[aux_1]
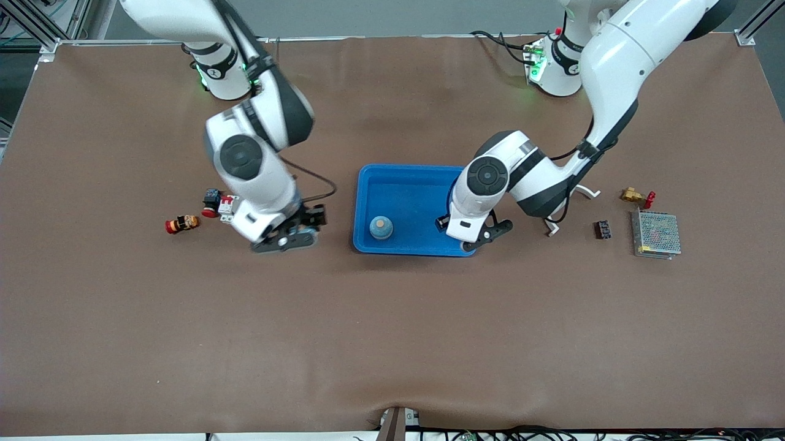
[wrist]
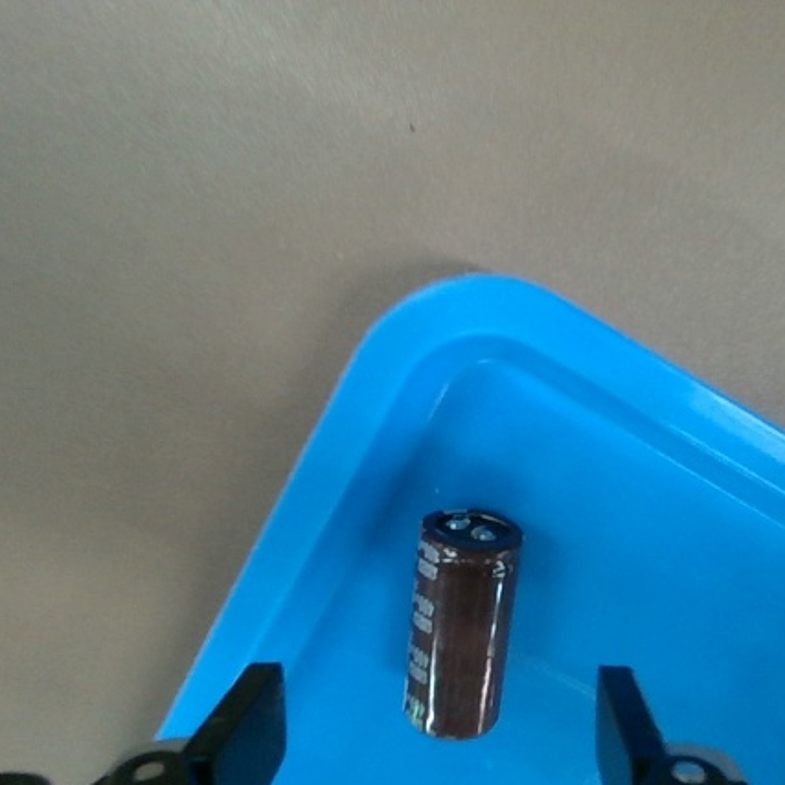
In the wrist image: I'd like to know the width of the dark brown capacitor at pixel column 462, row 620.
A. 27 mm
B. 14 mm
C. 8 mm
A
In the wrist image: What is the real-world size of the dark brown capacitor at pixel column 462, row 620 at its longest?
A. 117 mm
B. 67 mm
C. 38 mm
B
